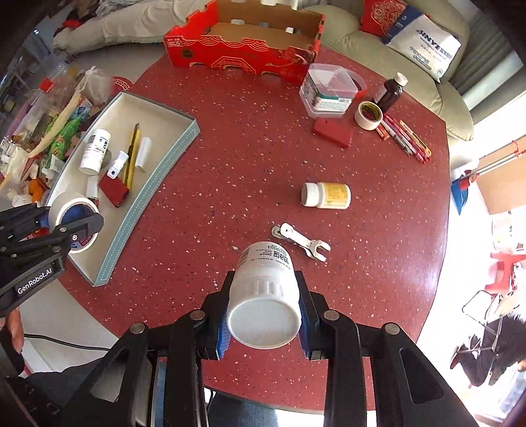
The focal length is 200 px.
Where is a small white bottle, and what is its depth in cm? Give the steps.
Position in the image: (322, 194)
Edge pixels: (325, 208), (326, 182)
Size in pixels = sqrt((326 - 325)^2 + (208 - 182)^2) = 26 px
Physical size ≈ 3.4 cm
Distance = focal length * physical size / size in pixels = 200 * 3.4 / 26 = 26.2 cm
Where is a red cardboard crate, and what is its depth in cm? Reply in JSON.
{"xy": [285, 58], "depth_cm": 26.2}
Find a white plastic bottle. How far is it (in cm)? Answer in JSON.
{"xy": [263, 315], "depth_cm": 7.7}
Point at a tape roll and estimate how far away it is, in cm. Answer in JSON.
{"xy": [366, 107], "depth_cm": 30.0}
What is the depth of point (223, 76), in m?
0.311
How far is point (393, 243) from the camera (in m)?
0.289
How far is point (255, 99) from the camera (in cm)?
30.7
